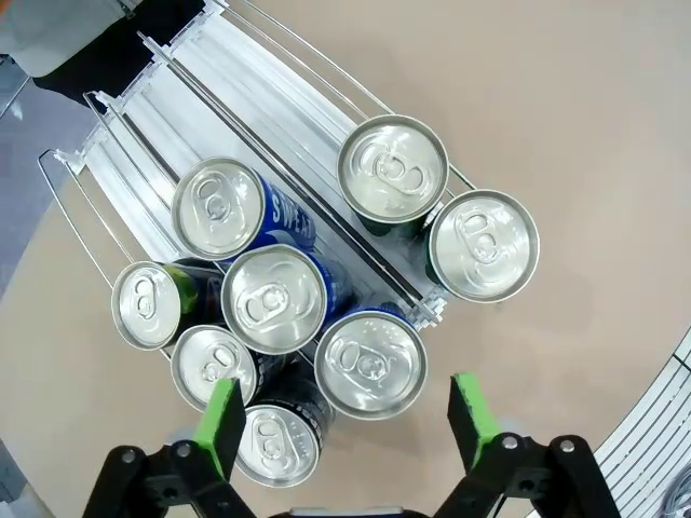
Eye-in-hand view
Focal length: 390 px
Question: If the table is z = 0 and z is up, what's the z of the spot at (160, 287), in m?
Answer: 0.122m.

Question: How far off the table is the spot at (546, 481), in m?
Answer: 0.225m.

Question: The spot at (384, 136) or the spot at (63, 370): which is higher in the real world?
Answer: The spot at (384, 136).

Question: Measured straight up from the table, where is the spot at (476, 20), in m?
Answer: 0.000m.

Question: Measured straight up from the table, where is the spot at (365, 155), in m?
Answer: 0.141m.

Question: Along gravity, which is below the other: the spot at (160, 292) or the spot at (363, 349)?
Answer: The spot at (160, 292).

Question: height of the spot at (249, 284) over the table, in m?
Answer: 0.141m.

